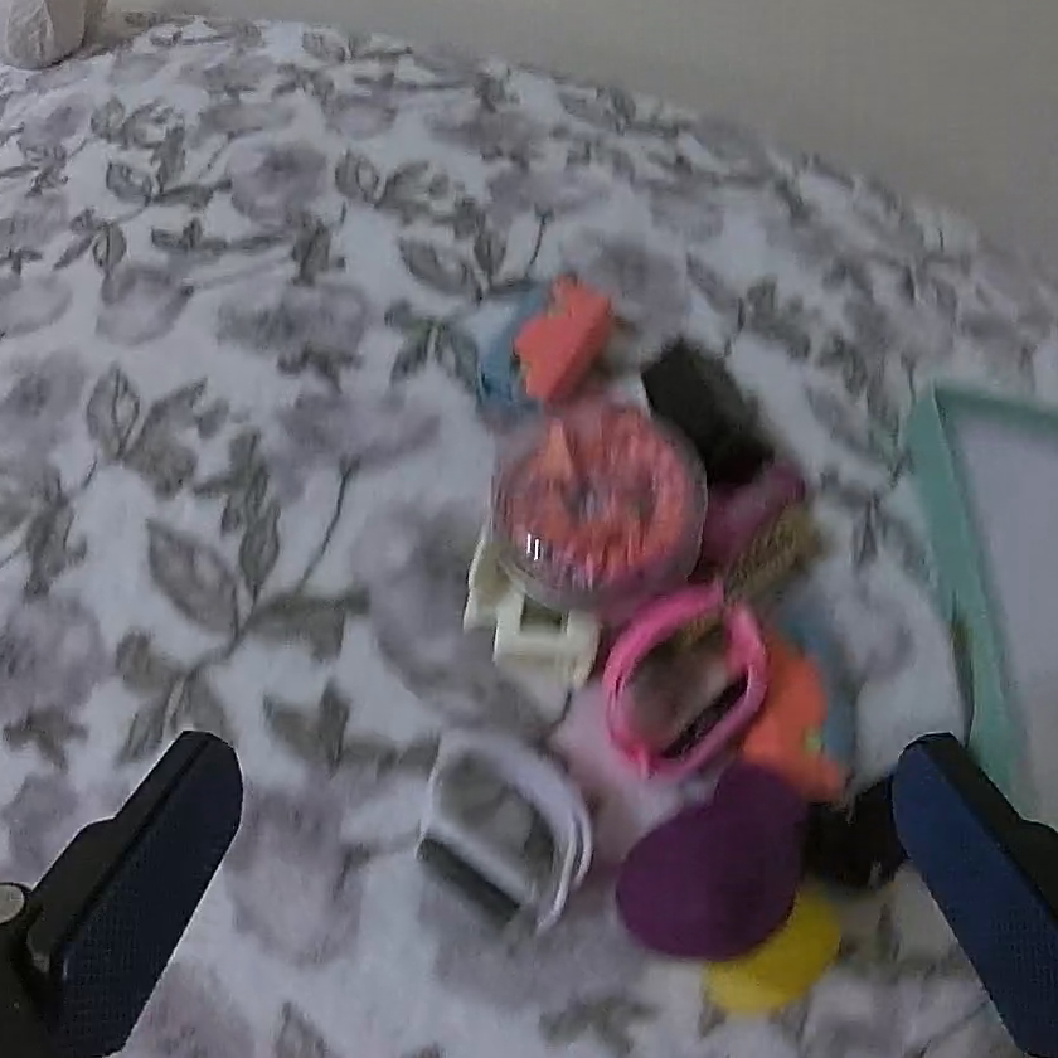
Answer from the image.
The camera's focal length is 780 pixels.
After turning this image 90 degrees to the right, is the pink watch in the bottom or top half? Format: JSON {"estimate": "bottom"}
Which is safer from a crop that removes the top part of the photo, the pink watch or the orange block at (562, 343)? Format: JSON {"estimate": "the pink watch"}
If this photo were flipped horizontally, which side would the pink watch be on, right or left? Format: JSON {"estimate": "left"}
